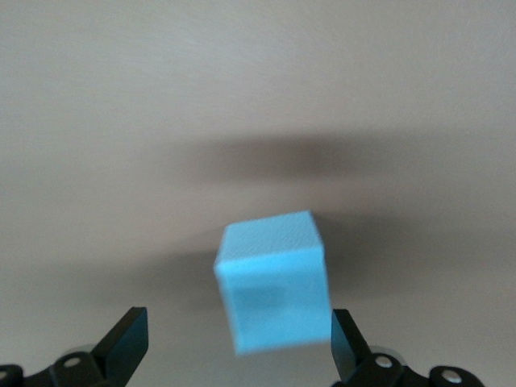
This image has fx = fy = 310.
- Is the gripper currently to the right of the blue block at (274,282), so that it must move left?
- No
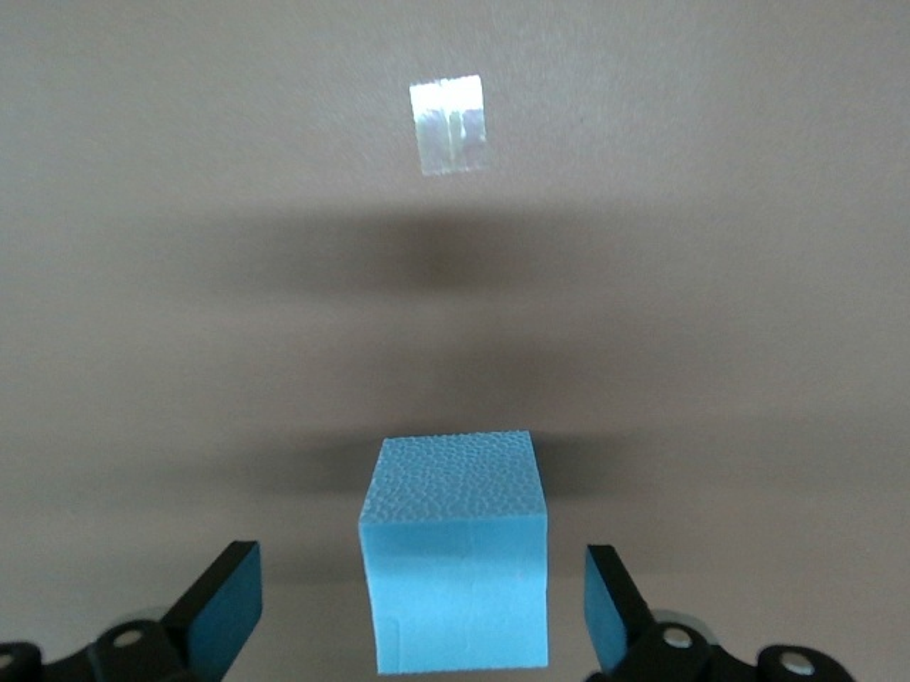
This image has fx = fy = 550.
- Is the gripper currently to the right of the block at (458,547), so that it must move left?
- No
